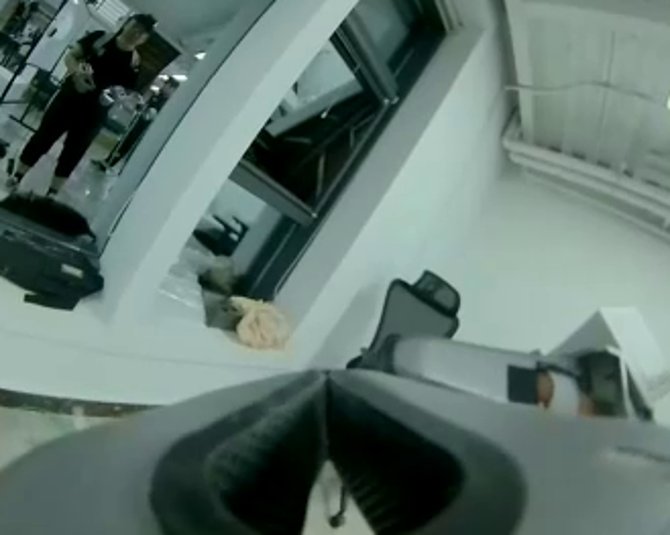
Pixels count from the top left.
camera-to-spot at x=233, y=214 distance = 2.1 m
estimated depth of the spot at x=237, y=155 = 0.8 m
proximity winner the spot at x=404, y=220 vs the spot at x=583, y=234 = the spot at x=404, y=220
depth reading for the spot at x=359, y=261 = 1.5 m
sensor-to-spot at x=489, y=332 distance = 2.2 m
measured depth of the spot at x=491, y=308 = 2.3 m
